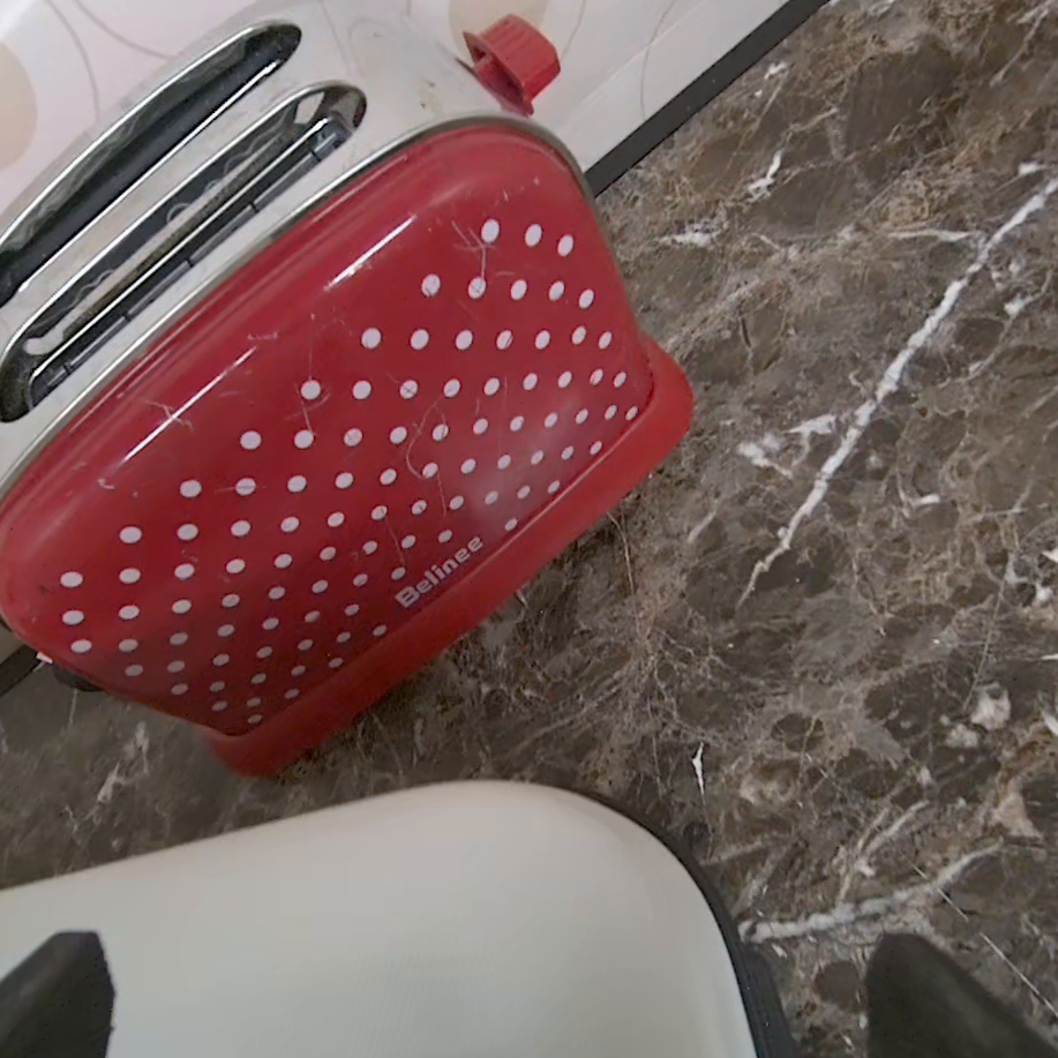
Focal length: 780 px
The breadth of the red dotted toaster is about 23.0 cm.
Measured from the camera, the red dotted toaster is 24.1 cm away.
